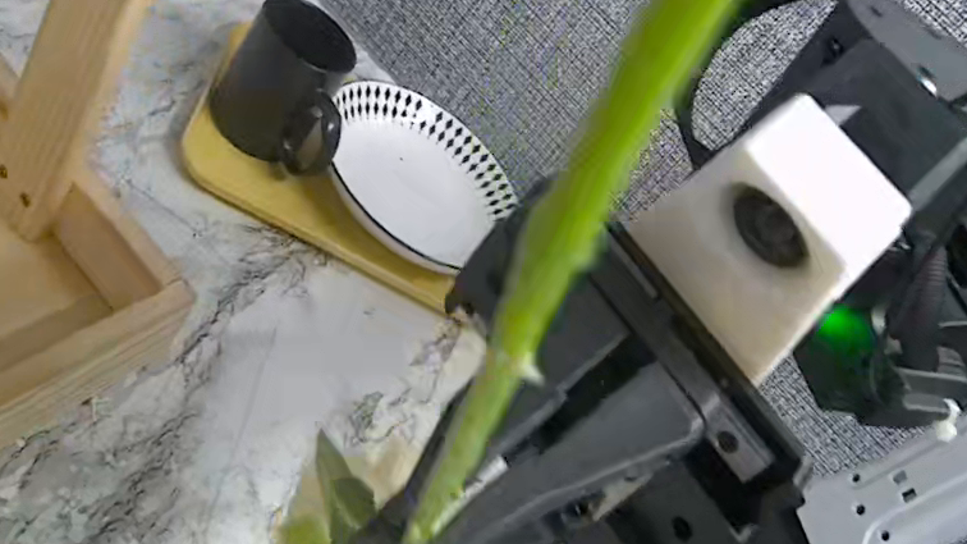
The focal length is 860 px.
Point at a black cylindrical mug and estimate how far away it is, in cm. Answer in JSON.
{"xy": [270, 104], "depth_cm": 63.3}
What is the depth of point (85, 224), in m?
0.496
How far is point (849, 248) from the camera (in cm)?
16.6
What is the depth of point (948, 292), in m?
0.334
